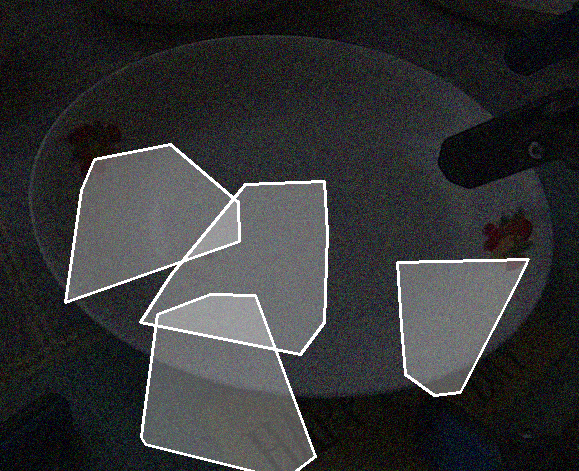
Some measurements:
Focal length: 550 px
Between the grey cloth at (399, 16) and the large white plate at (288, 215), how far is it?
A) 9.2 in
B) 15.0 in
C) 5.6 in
A
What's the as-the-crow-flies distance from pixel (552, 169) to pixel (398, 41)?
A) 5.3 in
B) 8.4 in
A
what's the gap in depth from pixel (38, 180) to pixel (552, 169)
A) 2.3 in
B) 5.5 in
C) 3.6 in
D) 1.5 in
C
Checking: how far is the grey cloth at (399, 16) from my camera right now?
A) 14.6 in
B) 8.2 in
A
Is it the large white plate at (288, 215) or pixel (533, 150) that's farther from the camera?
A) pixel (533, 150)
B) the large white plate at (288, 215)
B
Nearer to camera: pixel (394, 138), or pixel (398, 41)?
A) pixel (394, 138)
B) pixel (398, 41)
A
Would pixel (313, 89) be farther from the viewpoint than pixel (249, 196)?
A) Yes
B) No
A
